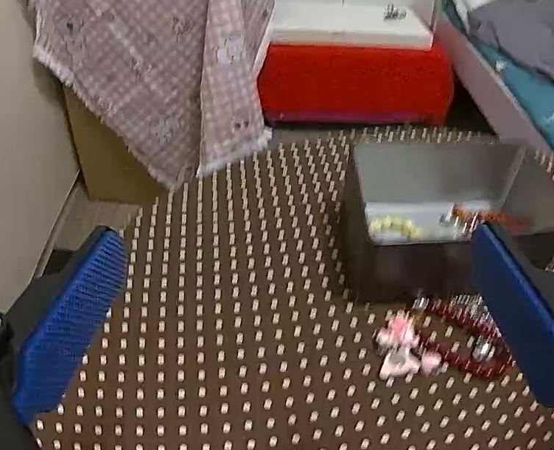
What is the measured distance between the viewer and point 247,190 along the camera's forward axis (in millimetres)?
367

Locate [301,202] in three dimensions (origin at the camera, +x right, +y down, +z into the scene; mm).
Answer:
(19, -18, 360)

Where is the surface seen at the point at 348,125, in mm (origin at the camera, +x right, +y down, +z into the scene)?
(258, -357, 1607)

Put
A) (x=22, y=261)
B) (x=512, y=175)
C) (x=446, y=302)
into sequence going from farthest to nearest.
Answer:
1. (x=22, y=261)
2. (x=512, y=175)
3. (x=446, y=302)

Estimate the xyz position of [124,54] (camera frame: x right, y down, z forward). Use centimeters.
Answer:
(-35.3, -37.4, 94.5)

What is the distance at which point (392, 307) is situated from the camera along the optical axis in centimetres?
29.2

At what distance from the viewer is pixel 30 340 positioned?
7.2cm

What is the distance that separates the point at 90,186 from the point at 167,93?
44.9 centimetres

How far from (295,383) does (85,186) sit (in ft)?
4.013

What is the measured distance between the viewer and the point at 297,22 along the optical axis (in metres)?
1.408

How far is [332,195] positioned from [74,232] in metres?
1.041

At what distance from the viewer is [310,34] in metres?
1.373

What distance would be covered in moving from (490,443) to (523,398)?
0.038m

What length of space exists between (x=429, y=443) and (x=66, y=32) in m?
1.052

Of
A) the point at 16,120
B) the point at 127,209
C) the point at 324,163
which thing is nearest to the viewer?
the point at 324,163

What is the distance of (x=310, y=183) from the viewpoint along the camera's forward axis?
37.6 cm

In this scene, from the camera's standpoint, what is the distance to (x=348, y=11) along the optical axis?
1493 mm

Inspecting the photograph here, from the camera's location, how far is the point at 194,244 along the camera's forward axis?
0.325m

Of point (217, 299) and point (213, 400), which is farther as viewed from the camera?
point (217, 299)

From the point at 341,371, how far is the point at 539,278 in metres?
0.194

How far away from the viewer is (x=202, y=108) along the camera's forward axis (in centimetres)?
95.4

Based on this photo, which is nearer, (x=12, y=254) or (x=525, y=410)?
(x=525, y=410)

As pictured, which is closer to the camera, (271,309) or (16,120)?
(271,309)
